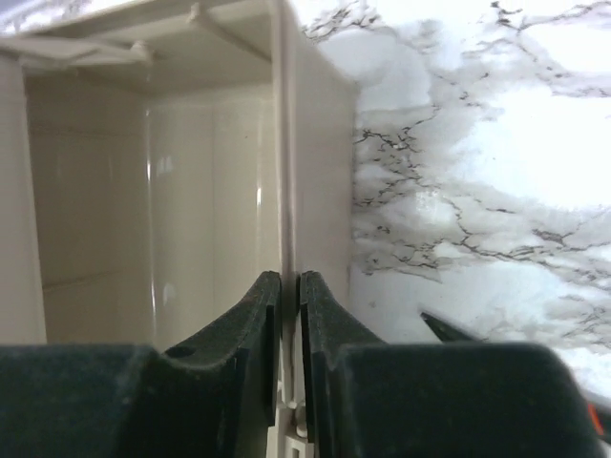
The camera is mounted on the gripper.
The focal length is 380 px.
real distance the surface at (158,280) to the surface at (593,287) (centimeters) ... 28.2
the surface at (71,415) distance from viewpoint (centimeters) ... 3.0
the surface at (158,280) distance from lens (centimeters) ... 29.2
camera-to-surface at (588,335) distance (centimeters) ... 19.0
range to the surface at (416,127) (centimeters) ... 21.7
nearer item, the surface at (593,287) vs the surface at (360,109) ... surface at (593,287)
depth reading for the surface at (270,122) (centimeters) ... 23.8
